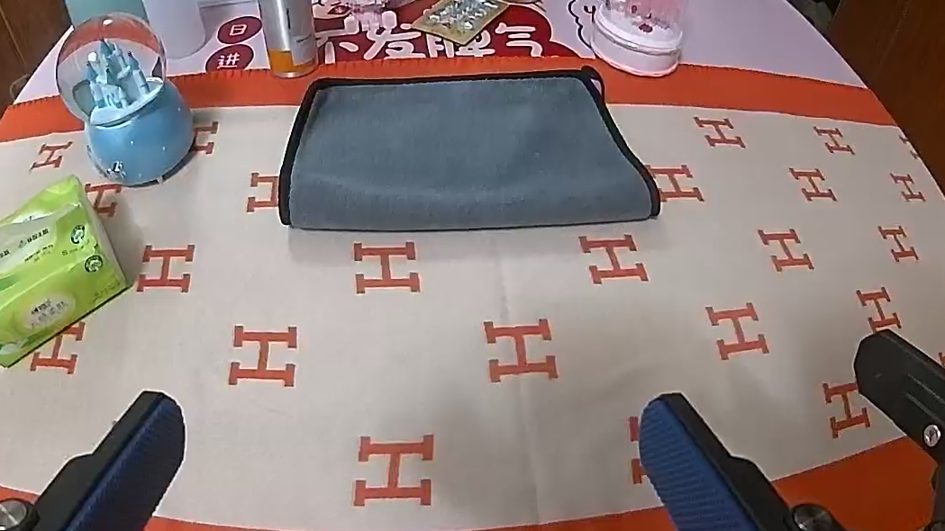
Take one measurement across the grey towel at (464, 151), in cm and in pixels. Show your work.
Actual size: about 29.5 cm
Endpoints: (284, 159), (626, 145)
Apparent size = sqrt((626 - 284)^2 + (159 - 145)^2) = 342 px
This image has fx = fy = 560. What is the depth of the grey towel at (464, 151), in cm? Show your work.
Depth = focal length * actual size / apparent size = 560 * 29.5 / 342 = 48.3 cm
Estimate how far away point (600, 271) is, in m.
0.399
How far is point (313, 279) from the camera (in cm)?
40.1
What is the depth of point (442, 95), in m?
0.507
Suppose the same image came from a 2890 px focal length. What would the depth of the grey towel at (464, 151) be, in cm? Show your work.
Depth = focal length * actual size / apparent size = 2890 * 29.5 / 342 = 249.3 cm
